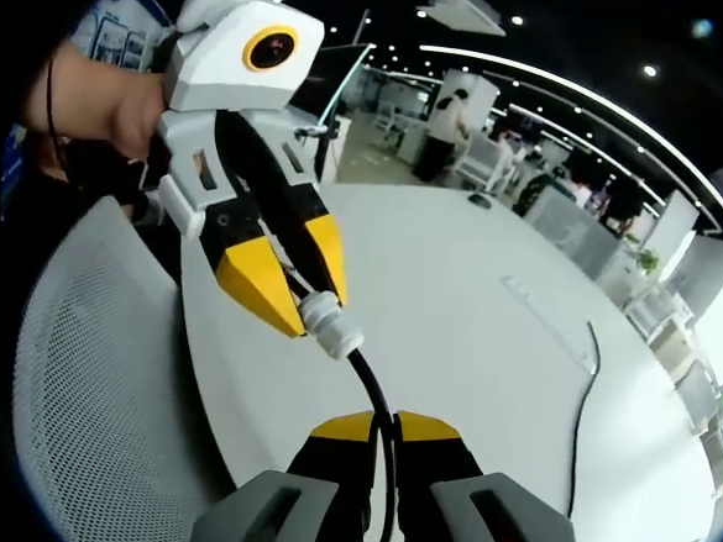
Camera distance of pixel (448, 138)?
3021 millimetres

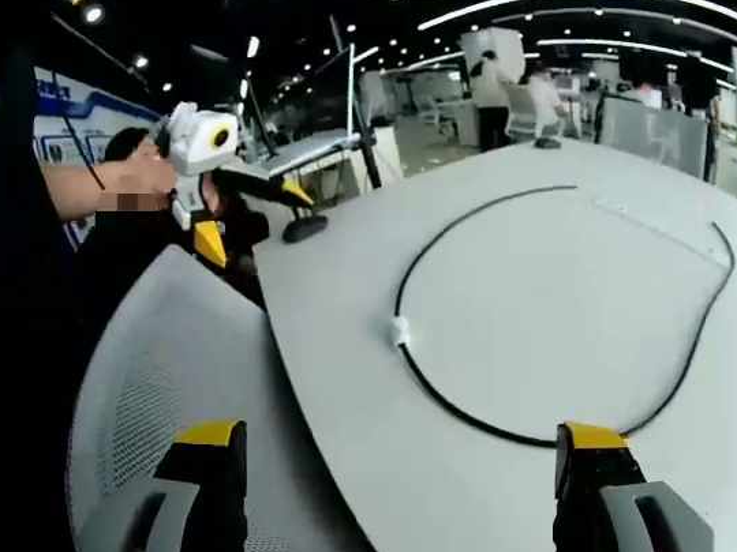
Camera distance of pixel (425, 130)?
4619 millimetres

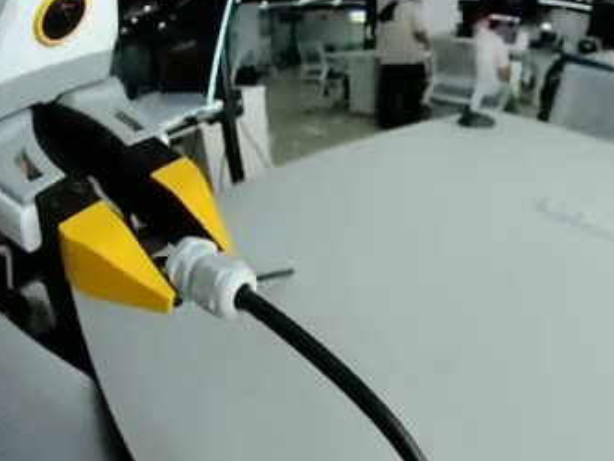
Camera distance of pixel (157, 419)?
274 millimetres

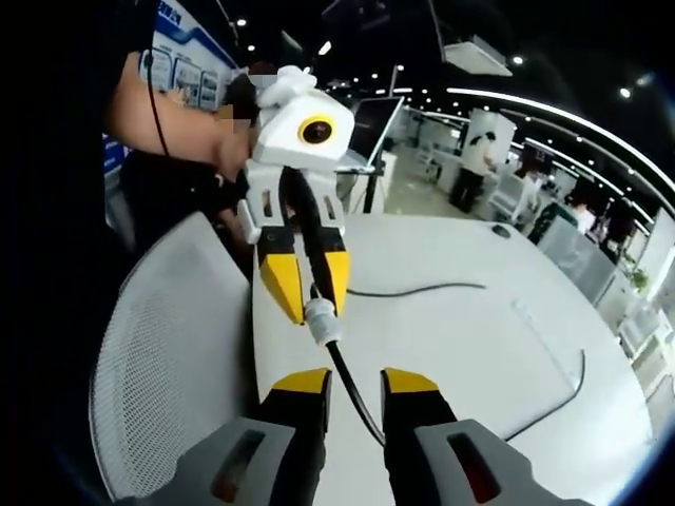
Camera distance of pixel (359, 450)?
192 millimetres

